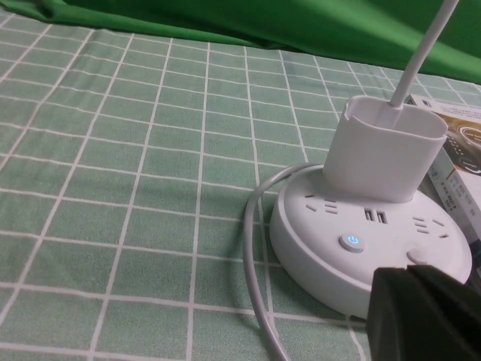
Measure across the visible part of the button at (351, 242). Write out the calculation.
True span ~ 1.5 cm
Edge pixels: (340, 237), (363, 248)
Apparent span = sqrt((363 - 340)**2 + (248 - 237)**2) = 25 px
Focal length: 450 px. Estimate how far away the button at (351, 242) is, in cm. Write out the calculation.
Distance from the camera = focal length * true span / apparent span = 450 * 1.5 / 25 = 27.0 cm
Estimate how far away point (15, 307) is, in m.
0.245
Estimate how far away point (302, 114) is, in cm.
49.1
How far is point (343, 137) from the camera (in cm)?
31.3
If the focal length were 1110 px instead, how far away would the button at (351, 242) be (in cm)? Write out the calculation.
Distance from the camera = focal length * true span / apparent span = 1110 * 1.5 / 25 = 66.6 cm
